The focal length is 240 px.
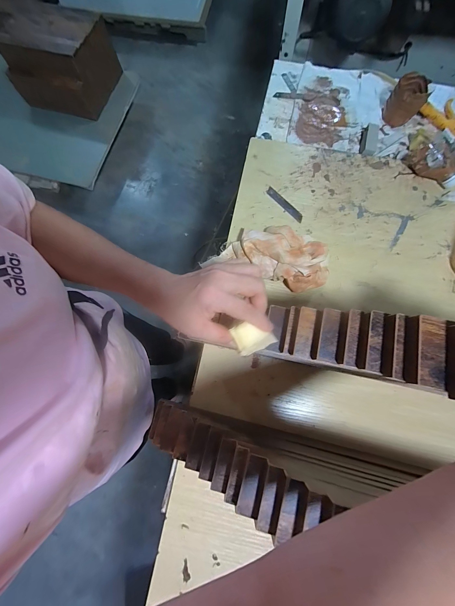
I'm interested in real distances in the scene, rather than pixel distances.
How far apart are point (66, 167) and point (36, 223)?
65.66 inches

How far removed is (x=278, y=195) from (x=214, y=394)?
0.413 m

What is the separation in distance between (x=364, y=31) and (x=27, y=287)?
49.51 inches

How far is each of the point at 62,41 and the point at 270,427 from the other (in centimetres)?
204.0

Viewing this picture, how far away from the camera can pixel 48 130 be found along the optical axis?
1597 mm

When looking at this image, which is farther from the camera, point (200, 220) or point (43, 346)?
point (200, 220)

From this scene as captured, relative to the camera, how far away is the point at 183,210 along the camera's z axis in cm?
155.1

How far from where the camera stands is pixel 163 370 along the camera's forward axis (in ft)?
4.068

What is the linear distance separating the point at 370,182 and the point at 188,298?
495mm

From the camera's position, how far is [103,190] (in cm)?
158.4

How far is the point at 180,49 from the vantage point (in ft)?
5.594

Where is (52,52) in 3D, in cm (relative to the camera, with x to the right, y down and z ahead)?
(-92.8, -133.2, 128.7)

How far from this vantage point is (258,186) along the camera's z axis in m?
0.506

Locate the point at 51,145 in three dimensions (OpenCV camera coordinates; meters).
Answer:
(-1.164, -1.043, 1.605)

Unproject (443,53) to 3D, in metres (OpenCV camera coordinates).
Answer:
(0.941, -1.092, 1.058)

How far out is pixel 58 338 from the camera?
22.5 centimetres

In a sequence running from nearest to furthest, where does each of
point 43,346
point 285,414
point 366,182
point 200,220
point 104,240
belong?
point 43,346 < point 104,240 < point 285,414 < point 366,182 < point 200,220

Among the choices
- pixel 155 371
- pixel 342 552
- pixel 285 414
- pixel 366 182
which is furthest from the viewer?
pixel 155 371

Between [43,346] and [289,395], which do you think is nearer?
[43,346]

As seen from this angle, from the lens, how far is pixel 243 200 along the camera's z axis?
49.9 cm

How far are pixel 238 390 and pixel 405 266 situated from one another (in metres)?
0.396

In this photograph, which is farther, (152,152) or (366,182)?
(152,152)

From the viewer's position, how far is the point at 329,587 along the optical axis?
4.09 inches
